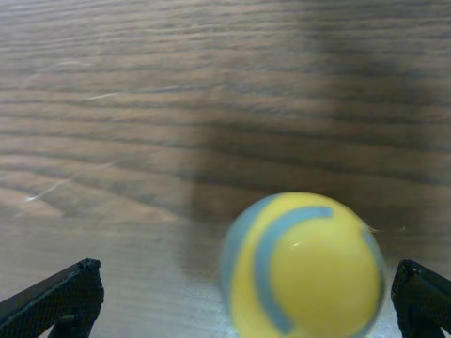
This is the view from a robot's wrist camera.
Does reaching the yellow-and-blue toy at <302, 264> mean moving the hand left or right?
Going by the photo, right.
